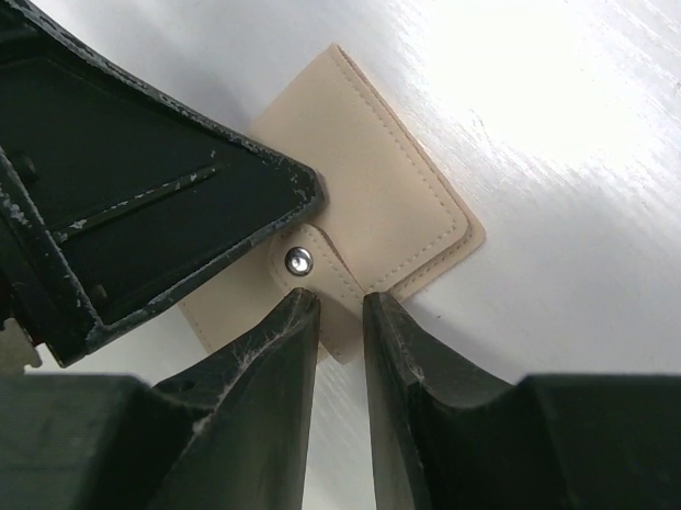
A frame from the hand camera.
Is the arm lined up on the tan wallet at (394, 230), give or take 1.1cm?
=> No
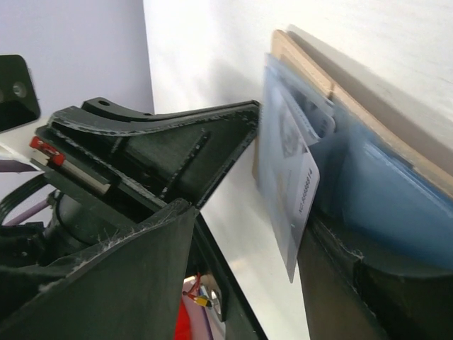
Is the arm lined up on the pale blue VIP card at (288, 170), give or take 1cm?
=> No
